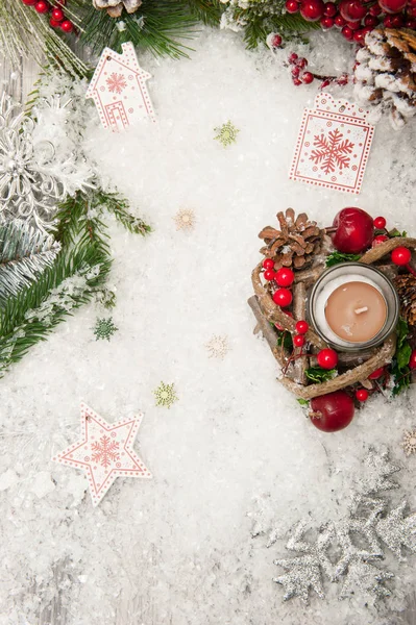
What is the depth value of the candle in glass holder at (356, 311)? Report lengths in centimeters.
Somewhere near 56.0 centimeters.
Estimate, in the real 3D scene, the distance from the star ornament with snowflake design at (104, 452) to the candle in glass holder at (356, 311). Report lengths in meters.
I'd say 0.207 meters.
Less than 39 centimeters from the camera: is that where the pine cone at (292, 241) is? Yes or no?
No.
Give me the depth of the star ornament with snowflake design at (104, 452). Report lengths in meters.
I'd say 0.641 meters.
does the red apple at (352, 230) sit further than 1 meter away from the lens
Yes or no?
No.
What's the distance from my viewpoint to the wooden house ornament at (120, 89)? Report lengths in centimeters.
Roughly 64.9 centimeters.
